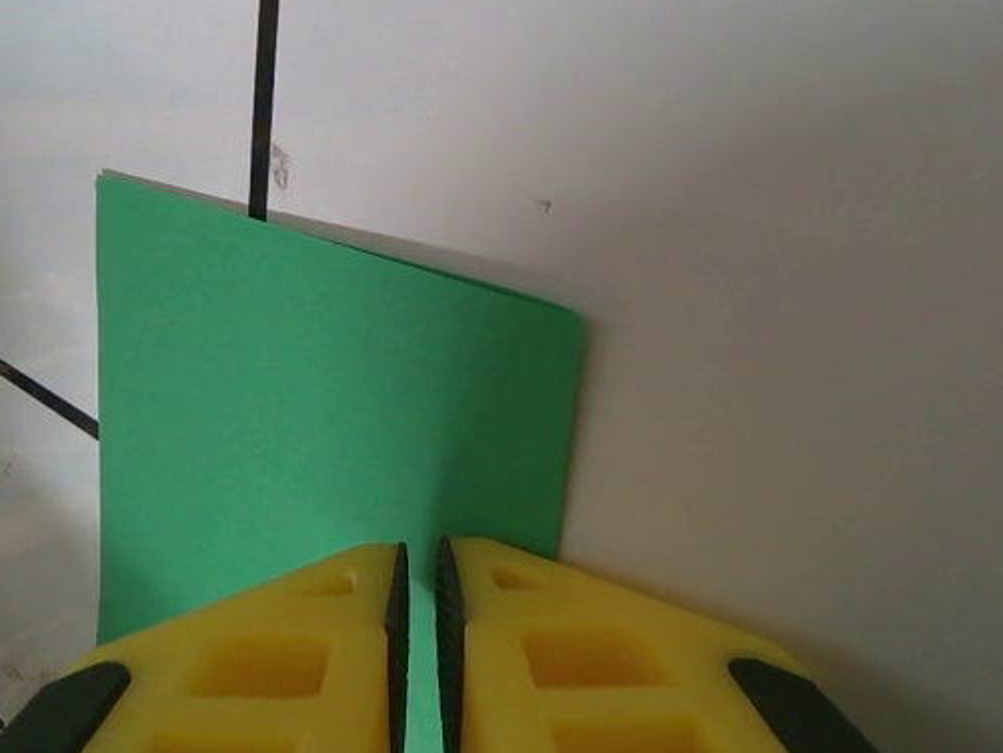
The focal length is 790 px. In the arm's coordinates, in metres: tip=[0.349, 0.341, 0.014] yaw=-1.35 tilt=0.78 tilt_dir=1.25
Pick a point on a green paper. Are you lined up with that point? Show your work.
Green paper: at (311, 395)
Going straight down, the gripper lands at: (445, 570)
Gap right in the picture ≈ -0.022 m
Gap up in the picture ≈ 0.019 m
Picture right, in the arm's axes = (cos(yaw), sin(yaw)) = (cos(-1.35), sin(-1.35)) = (0.219, -0.976)
Picture up, in the arm's axes = (-sin(yaw), cos(yaw)) = (0.976, 0.219)
Move = gap right * picture right + gap up * picture up = -0.022 * (0.219, -0.976) + 0.019 * (0.976, 0.219) = (0.014, 0.026) m
Target = tip + move = (0.349, 0.341) + (0.014, 0.026) = (0.363, 0.367) m
Length of the move = sqrt(0.014^2 + 0.026^2) = 0.030 m
Lined up (within 0.02 m)? 0.030 >= 0.02, so no
